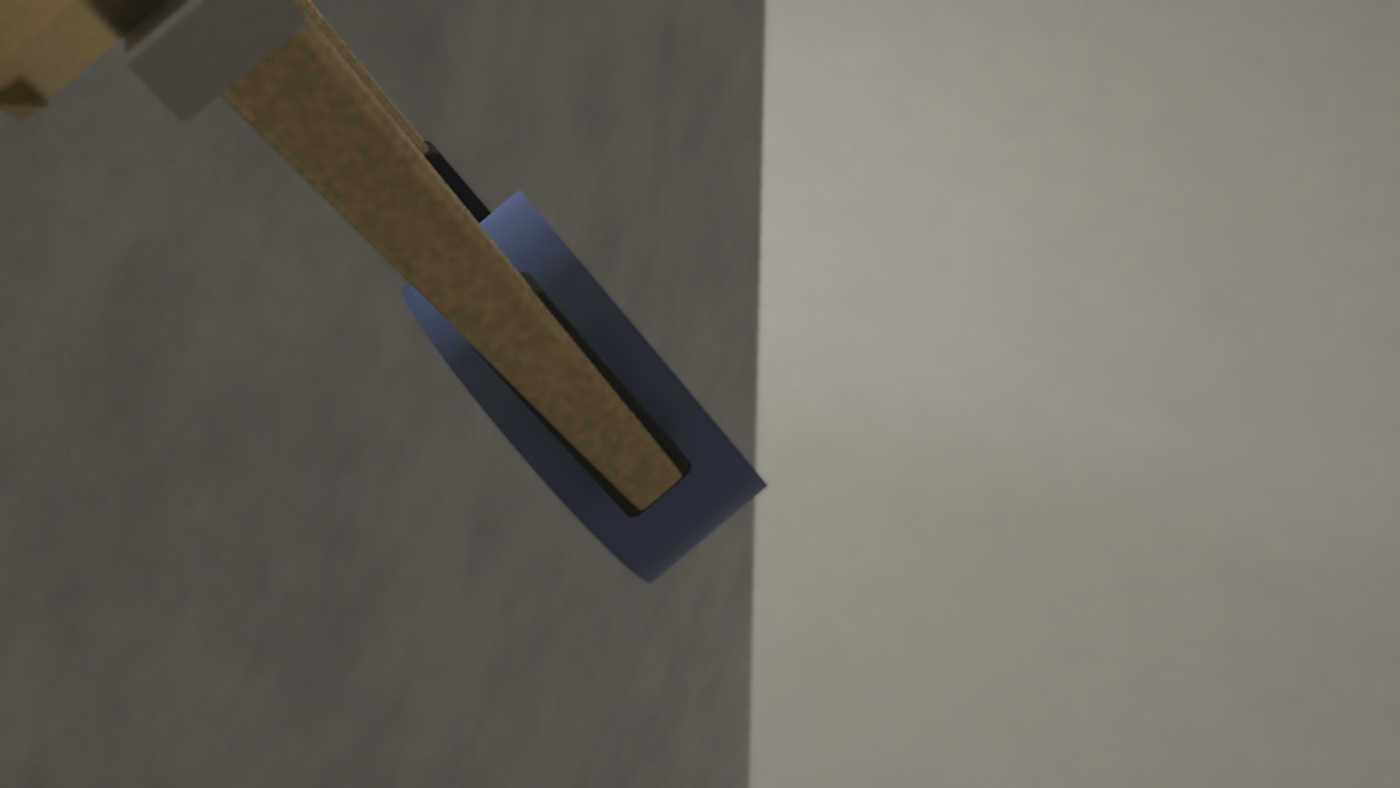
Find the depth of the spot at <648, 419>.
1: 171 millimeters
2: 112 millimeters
1

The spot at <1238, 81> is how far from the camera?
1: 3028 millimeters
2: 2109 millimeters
2

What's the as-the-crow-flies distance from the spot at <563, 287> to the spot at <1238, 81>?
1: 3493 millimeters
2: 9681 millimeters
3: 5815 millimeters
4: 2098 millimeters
4

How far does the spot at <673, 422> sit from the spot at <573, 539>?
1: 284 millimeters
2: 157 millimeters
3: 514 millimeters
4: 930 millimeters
3

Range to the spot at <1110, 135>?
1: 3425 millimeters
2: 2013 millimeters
2

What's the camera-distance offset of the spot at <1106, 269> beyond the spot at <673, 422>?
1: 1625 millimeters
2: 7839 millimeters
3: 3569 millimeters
1

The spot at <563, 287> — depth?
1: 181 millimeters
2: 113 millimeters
1

